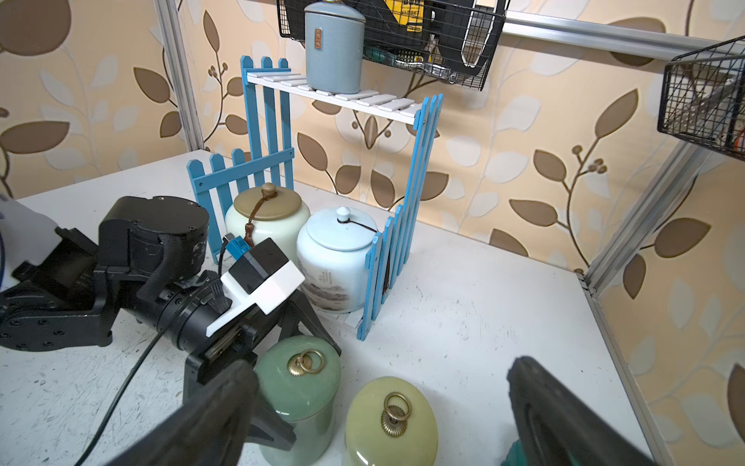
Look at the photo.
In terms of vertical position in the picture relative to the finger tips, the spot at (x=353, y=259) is further up.
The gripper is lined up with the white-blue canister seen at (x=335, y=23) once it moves 5.7 cm to the left and 15.4 cm up.
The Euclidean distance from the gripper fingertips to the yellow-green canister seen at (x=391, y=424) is 15.5 cm.
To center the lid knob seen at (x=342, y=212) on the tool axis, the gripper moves 5.0 cm to the left and 5.1 cm down.
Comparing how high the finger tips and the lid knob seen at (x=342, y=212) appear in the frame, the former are lower.
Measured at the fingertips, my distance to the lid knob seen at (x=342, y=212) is 26.8 cm.
